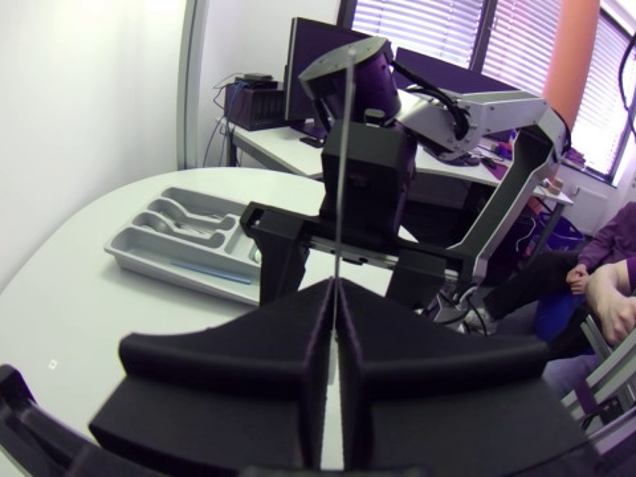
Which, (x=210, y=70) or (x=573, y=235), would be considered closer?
(x=210, y=70)

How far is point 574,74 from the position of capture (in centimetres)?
133.6

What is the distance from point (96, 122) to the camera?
66.3 cm

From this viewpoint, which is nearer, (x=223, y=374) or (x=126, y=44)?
(x=223, y=374)

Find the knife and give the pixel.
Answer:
(345, 172)

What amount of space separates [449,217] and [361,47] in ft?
7.870

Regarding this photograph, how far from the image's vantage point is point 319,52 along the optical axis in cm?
111.2

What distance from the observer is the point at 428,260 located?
0.178m

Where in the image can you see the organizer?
[182, 239]

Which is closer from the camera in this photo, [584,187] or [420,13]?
[420,13]

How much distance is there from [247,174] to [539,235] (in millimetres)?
1776

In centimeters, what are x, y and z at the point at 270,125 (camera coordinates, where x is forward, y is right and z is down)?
(137.8, -23.4, -54.8)

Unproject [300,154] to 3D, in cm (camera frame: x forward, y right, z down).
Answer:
(117.2, -7.4, -33.7)

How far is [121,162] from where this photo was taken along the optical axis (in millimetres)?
853

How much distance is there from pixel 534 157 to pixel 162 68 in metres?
1.229

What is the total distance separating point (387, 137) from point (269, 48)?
2055 millimetres

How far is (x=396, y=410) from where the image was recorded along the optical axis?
0.126ft

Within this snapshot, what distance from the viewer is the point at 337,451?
0.333 m

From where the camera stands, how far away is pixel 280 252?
184 mm
